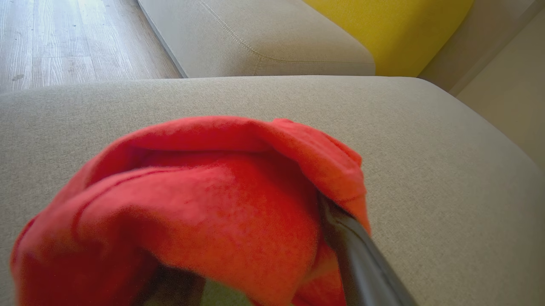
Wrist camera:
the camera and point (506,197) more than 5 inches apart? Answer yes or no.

yes

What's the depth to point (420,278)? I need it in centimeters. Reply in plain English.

In camera coordinates, point (420,278) has a depth of 16.6 centimeters.

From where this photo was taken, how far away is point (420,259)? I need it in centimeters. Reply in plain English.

Relative to the camera, point (420,259) sits at a depth of 17.7 centimeters.

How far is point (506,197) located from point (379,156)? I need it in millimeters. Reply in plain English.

In the real scene, point (506,197) and point (379,156) are separated by 204 millimeters, point to point.

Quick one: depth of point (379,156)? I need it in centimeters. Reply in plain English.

Looking through the camera, point (379,156) is about 25.9 centimeters away.

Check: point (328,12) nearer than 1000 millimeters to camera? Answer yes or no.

yes

